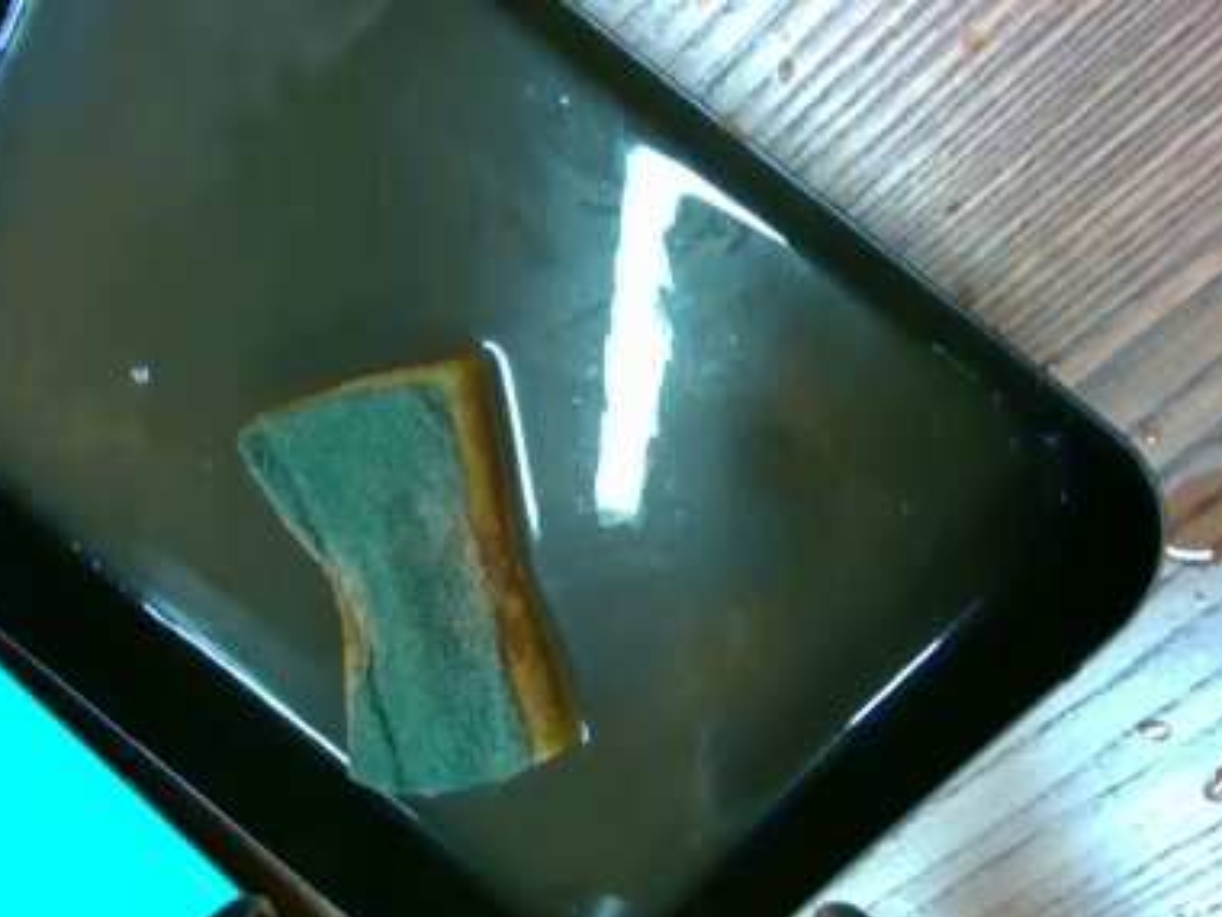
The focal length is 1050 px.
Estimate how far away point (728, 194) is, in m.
0.214
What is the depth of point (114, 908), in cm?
31.6
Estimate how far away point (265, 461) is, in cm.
23.4
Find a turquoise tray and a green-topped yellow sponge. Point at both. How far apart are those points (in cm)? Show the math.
Turquoise tray: pixel (8, 883), depth ≈ 32.5 cm
Green-topped yellow sponge: pixel (377, 464), depth ≈ 22.5 cm
Gap in the image plane ≈ 17.8 cm
Depth gap = 32.5 - 22.5 = 10.0 cm
Straight-line distance = √(gap in the image plane² + depth gap²) = √(17.8² + 10.0²) = 20.4 cm
